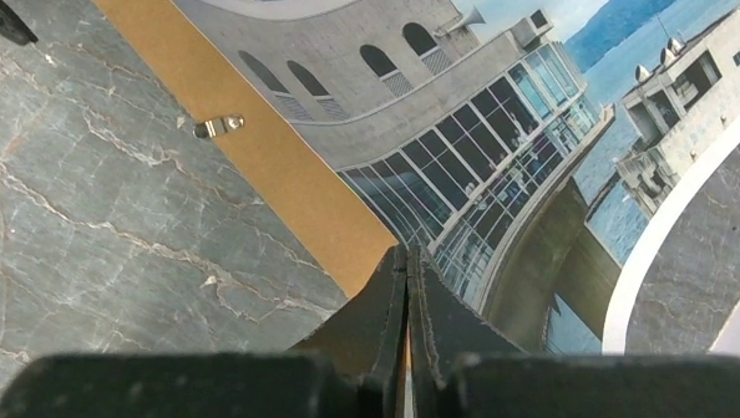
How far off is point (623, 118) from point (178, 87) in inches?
10.41

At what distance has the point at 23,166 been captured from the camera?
25.0cm

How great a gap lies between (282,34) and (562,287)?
0.220 m

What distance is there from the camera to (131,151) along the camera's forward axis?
260 millimetres

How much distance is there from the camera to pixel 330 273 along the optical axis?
289 mm

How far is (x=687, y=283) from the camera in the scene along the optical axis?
1.184 feet

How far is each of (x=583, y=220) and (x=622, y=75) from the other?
0.097 metres

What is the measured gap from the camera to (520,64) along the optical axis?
30.7cm

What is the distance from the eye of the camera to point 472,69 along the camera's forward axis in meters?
0.299

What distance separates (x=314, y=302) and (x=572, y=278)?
0.161 meters

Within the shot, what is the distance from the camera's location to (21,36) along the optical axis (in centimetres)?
16.2

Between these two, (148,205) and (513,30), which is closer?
(148,205)

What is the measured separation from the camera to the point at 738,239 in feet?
1.219

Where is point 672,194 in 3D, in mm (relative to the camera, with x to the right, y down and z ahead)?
(205, -10, 349)

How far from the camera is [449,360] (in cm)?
7.3

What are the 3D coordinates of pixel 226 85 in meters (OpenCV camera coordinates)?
(-0.070, -0.061, 0.268)

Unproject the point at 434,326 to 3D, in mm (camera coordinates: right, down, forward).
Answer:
(11, 19, 87)

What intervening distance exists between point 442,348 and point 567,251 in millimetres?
273

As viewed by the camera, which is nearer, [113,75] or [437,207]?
[113,75]

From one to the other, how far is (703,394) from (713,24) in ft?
1.339
